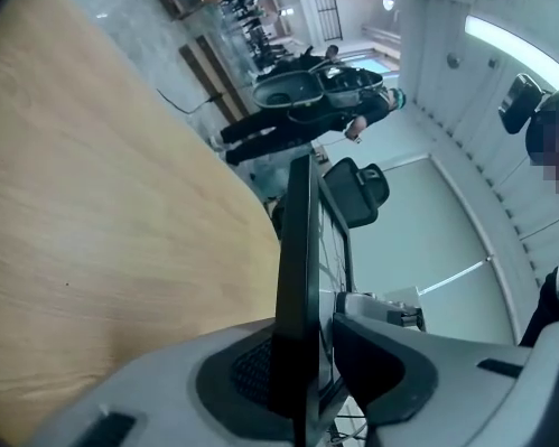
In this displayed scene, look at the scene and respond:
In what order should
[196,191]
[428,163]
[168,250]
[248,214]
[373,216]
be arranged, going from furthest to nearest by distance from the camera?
[428,163] → [373,216] → [248,214] → [196,191] → [168,250]

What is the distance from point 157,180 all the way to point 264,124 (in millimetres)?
1192

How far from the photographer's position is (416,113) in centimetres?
203.8

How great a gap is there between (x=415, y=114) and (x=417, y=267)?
255.3 centimetres

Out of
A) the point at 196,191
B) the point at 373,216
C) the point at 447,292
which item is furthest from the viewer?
the point at 447,292

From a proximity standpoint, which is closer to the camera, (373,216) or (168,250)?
(168,250)

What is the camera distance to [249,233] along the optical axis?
45.6cm

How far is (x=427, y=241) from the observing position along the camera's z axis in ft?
5.190

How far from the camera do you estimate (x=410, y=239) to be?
1686 mm

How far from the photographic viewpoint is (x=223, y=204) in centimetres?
37.9

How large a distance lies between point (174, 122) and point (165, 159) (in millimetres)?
93

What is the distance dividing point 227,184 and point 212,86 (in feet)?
5.494

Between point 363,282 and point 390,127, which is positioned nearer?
point 363,282

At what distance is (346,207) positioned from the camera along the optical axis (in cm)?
97.8

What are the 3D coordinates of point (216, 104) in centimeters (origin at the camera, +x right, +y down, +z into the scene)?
(-67.2, -120.8, 154.2)

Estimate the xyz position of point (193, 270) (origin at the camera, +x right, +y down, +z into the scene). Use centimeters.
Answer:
(-13.6, 7.1, 25.1)

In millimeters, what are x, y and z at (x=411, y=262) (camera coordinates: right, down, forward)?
(1542, 457, 1595)

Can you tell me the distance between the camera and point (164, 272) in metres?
0.202

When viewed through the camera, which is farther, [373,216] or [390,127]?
[390,127]

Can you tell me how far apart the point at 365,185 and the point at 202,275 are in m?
0.954

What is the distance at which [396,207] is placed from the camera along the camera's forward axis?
1.882 metres

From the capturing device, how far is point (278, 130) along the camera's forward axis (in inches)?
47.80

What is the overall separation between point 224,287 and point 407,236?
2172 mm
